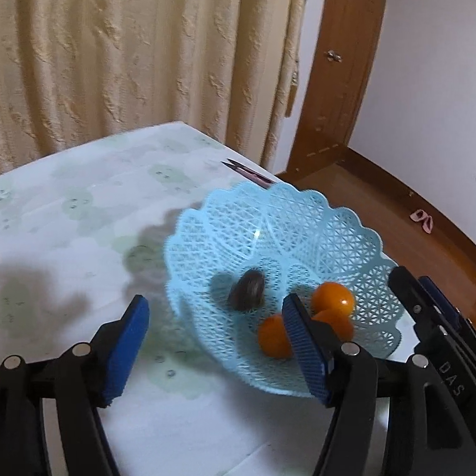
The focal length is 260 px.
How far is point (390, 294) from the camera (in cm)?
19.4
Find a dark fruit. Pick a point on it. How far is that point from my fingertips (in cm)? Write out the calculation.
Where the fingertips would meet: pixel (215, 300), depth ~ 13.1 cm
Dark fruit: pixel (247, 294), depth ~ 20.9 cm
Ahead = object depth - fingertip depth = 20.9 - 13.1 = 7.8 cm
Right of the fingertips ~ 2.6 cm
Down from the fingertips ~ 1.6 cm
Straight-line distance = sqrt(ahead**2 + right**2 + down**2) = sqrt(7.8**2 + 2.6**2 + 1.6**2) = 8.4 cm
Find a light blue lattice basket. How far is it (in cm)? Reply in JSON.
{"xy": [286, 233], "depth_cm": 27.1}
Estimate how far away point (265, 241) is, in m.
0.27
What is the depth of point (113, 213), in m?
0.29
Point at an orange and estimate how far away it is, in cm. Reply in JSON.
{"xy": [272, 338], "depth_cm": 17.4}
